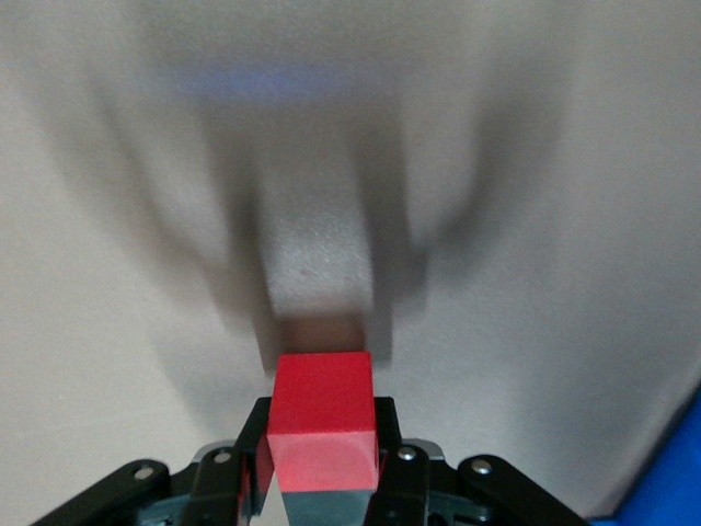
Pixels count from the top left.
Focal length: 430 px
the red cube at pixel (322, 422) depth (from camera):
5.2 in
